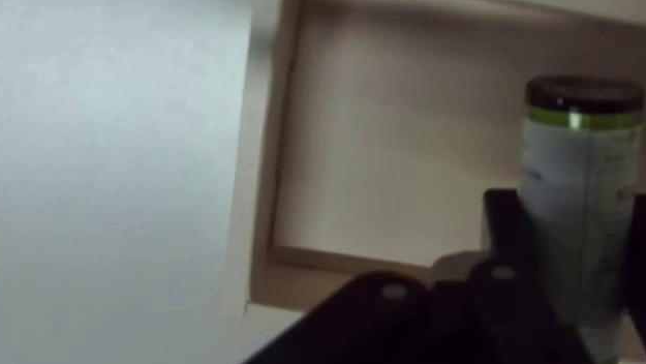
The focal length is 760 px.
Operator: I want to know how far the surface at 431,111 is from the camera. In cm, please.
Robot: 20.2 centimetres
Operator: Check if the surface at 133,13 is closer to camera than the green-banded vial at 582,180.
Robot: No
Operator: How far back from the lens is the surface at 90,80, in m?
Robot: 0.210 metres
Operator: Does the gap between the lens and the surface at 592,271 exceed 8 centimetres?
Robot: Yes
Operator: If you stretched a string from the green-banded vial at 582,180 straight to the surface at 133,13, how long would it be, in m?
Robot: 0.123 metres
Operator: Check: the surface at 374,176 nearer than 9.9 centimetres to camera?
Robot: No
